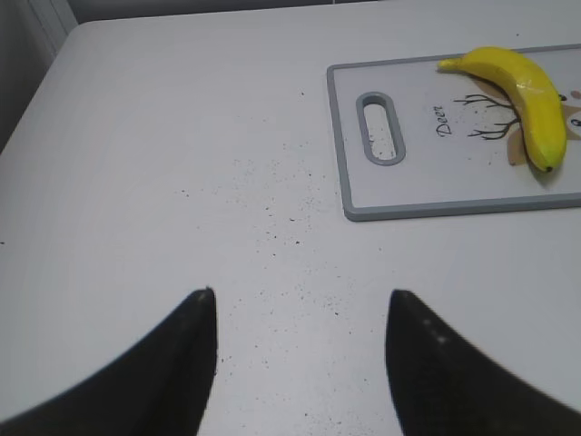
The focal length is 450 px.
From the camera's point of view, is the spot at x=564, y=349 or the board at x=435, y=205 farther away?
board at x=435, y=205
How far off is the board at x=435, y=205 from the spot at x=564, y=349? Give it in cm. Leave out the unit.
14.0
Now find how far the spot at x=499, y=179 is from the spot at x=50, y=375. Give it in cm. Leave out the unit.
39.7
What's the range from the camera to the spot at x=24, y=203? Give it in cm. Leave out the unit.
43.2
